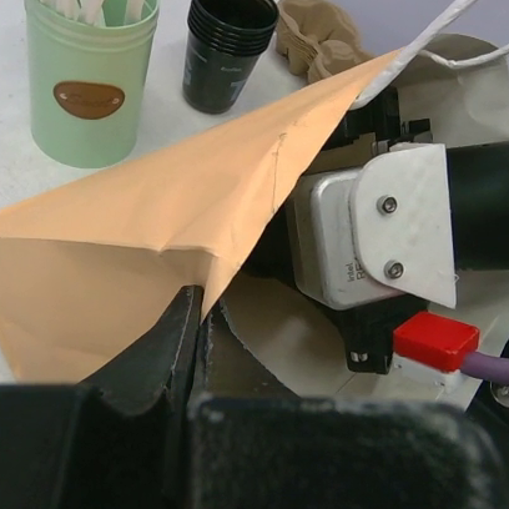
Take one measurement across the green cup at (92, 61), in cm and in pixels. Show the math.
Real size ~ 9.9 cm
Opposite edges: (29, 65), (148, 59)
Size in the image = sqrt((148 - 29)**2 + (65 - 59)**2) = 119 px
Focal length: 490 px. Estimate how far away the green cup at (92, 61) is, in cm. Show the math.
Distance from the camera = focal length * real size / size in the image = 490 * 9.9 / 119 = 40.8 cm
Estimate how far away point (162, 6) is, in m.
0.661
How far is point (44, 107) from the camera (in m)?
0.429
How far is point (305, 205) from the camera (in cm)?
14.9
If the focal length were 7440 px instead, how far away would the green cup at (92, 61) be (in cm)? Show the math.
Distance from the camera = focal length * real size / size in the image = 7440 * 9.9 / 119 = 619.0 cm
